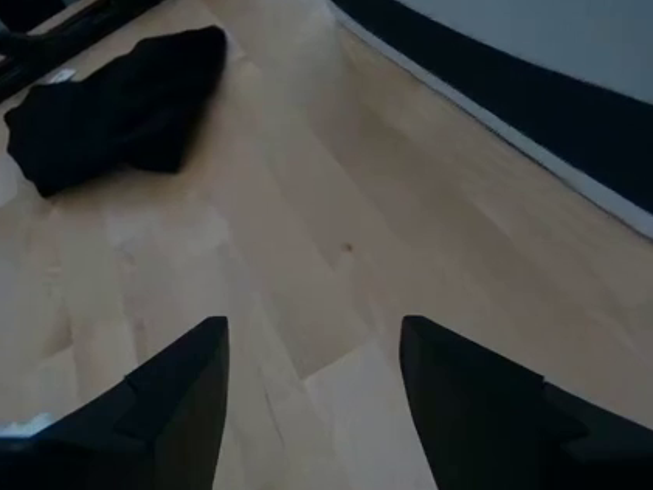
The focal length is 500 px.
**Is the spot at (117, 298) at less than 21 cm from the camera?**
No.

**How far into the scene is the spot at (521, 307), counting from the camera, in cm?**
~25.0 cm.

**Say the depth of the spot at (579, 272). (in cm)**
~25.3 cm.

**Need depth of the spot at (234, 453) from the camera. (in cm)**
~24.5 cm.

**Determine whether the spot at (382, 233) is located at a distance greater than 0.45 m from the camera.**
No.

